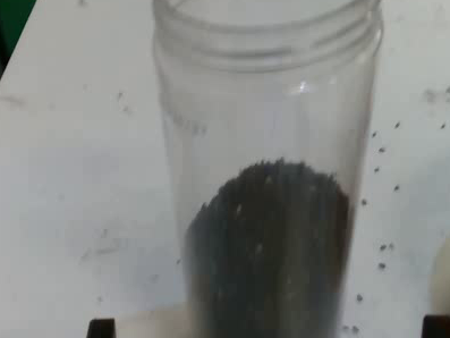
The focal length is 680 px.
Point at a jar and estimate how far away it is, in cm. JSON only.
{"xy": [269, 32], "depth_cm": 16.3}
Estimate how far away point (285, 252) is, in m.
0.223
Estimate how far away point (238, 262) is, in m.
0.229
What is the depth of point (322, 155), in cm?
19.4
